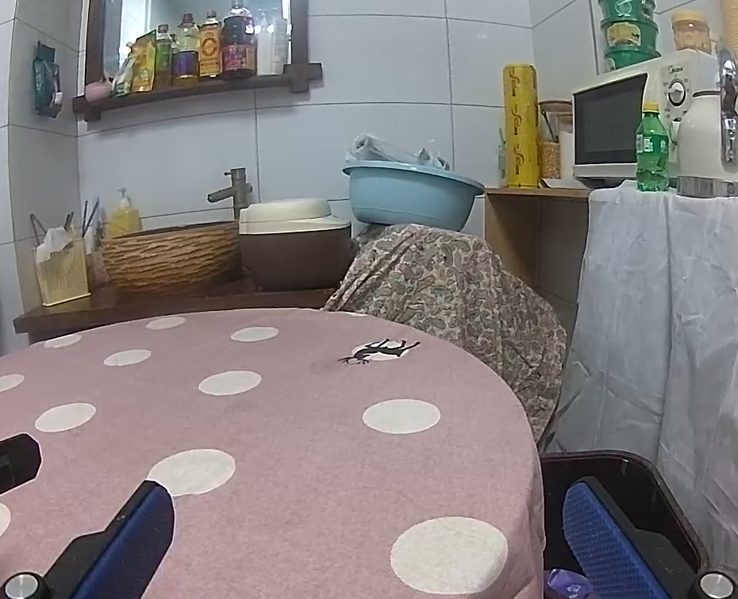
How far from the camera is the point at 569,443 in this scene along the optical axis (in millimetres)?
864

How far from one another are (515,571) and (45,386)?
1.846ft

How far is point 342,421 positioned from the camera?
422mm

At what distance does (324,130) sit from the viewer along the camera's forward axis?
4.588 ft

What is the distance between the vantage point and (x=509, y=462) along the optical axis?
34.2 centimetres

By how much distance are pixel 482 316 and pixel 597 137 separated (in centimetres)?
49.7

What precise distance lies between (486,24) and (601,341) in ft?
3.727

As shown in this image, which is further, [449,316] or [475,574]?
[449,316]

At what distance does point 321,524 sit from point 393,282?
30.15 inches

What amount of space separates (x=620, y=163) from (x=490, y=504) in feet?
2.829

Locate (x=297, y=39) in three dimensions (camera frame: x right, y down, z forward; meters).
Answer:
(-0.210, -0.783, 1.303)

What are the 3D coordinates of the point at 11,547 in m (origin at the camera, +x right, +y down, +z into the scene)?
(-0.241, 0.159, 0.228)

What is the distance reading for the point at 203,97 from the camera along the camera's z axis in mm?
1332

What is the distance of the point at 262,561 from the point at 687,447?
1.861ft

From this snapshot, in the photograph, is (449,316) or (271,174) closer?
(449,316)

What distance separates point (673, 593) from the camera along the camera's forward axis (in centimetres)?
6.2

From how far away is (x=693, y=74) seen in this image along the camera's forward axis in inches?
24.85

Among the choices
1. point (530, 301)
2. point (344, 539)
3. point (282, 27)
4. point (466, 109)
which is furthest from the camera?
point (466, 109)

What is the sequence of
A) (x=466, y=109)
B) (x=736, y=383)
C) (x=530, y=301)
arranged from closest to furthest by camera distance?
(x=736, y=383) → (x=530, y=301) → (x=466, y=109)

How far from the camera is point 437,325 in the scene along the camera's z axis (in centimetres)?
104.4

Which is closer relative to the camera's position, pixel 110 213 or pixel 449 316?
pixel 449 316

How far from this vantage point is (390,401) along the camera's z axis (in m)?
0.461

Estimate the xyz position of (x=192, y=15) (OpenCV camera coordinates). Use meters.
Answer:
(-0.537, -0.887, 1.250)
